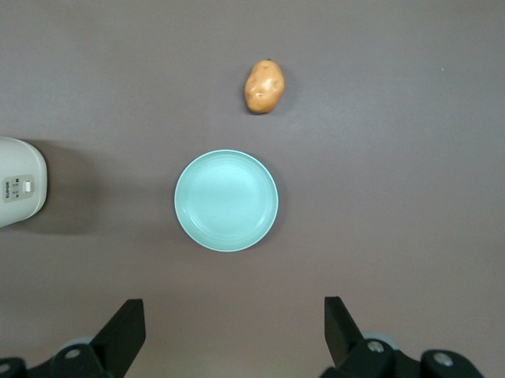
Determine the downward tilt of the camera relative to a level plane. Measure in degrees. 82
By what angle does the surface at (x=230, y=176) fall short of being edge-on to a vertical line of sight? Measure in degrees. 88
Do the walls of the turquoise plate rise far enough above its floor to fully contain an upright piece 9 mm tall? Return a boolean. True
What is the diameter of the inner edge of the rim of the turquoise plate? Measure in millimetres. 185
